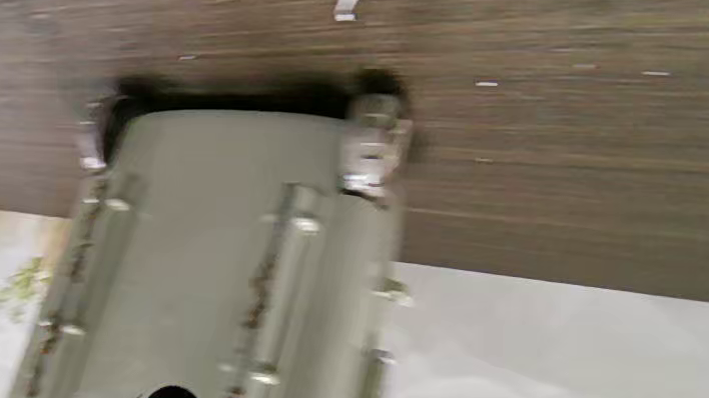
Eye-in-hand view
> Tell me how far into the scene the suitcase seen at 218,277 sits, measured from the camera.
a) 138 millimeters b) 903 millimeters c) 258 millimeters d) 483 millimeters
c
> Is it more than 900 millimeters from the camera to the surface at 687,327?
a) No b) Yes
a
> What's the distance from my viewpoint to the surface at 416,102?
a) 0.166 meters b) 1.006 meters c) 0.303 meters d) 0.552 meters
c
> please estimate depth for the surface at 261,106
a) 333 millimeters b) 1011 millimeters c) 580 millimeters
a
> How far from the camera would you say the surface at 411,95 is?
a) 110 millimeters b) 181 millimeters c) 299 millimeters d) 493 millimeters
c
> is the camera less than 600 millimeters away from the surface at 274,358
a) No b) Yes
b
